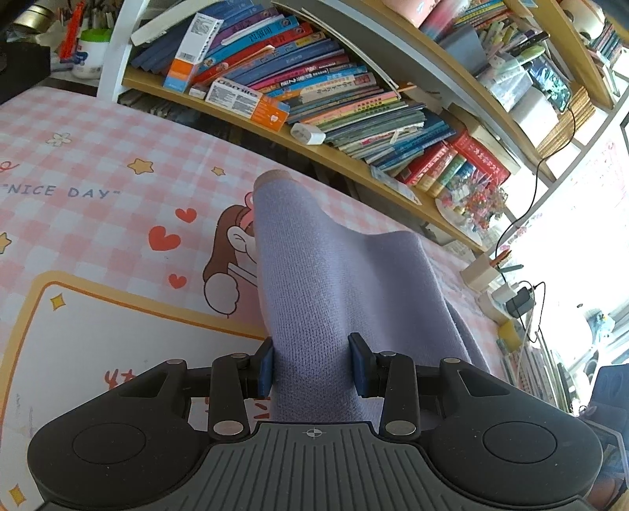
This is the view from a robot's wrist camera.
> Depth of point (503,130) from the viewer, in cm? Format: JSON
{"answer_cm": 54.4}
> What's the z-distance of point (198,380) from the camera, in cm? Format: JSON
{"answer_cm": 8.6}
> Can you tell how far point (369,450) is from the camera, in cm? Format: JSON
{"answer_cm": 5.3}
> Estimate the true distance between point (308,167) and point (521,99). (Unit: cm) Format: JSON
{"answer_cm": 54.5}
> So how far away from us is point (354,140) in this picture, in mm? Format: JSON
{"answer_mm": 546}
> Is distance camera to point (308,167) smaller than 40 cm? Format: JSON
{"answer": false}
